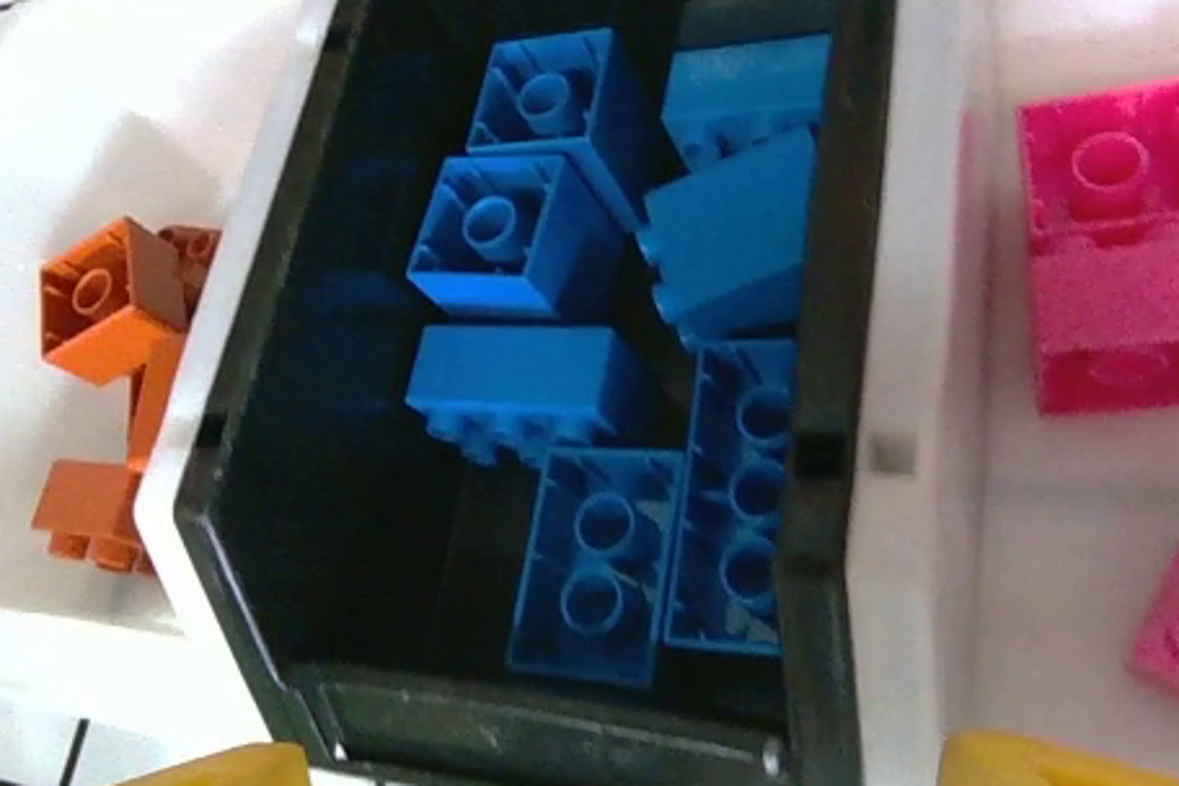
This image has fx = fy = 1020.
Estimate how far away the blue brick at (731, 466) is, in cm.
20.7
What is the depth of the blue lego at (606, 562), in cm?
21.3
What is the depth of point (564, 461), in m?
0.219
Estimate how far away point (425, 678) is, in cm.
19.2
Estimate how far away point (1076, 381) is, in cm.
19.0
